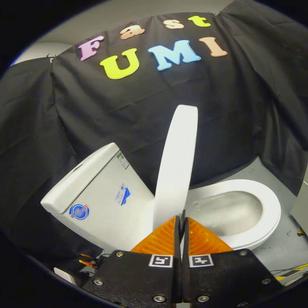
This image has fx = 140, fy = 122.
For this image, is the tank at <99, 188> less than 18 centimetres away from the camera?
No.
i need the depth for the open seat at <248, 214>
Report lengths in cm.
39.3 centimetres.
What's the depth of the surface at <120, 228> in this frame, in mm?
350 millimetres.
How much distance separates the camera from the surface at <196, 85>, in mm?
986 millimetres.
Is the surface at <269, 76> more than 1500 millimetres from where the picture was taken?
No.
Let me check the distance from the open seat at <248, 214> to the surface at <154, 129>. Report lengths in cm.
93.5 centimetres.
